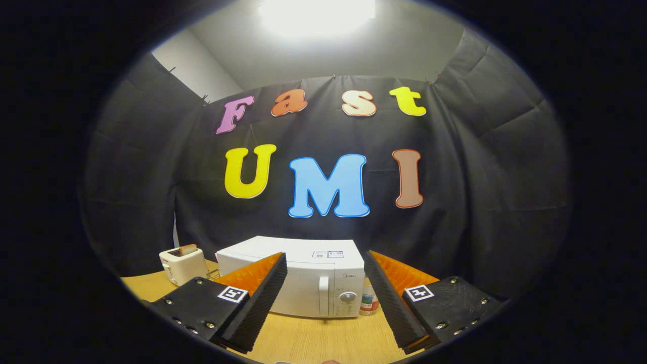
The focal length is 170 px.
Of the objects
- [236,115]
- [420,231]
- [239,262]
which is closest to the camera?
[239,262]

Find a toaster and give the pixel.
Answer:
[183, 263]

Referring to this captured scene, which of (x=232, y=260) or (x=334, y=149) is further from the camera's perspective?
(x=334, y=149)

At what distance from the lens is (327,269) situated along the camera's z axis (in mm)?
320

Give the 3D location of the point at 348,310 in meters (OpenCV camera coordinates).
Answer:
(0.049, 0.353, 0.304)

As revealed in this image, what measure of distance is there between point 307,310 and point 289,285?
0.103 meters

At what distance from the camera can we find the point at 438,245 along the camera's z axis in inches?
23.91

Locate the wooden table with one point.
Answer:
[314,338]

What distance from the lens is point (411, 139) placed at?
2.322 ft

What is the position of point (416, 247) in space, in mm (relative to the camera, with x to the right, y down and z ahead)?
(404, 309, 637)

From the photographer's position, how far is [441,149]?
67.3cm

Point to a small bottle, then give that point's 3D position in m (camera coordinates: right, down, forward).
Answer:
[370, 301], at (0.110, 0.338, 0.324)

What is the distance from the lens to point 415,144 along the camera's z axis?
2.302 ft

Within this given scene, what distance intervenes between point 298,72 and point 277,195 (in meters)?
2.144

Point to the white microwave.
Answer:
(303, 277)

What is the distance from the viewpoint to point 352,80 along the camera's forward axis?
0.831m

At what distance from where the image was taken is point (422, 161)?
2.250 ft

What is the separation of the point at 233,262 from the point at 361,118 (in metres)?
0.861

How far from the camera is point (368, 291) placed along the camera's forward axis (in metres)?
0.331

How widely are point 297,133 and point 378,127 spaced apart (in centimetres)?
40.2

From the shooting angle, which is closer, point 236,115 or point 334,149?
point 334,149
